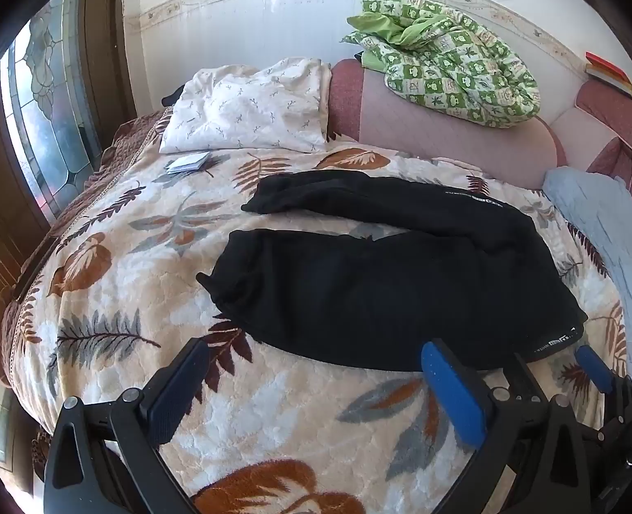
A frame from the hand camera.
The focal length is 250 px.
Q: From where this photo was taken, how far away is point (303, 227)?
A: 330 millimetres
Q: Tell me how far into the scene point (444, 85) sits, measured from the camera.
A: 416 millimetres
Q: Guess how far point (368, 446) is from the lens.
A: 154 millimetres
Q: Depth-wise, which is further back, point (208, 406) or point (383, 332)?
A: Point (383, 332)
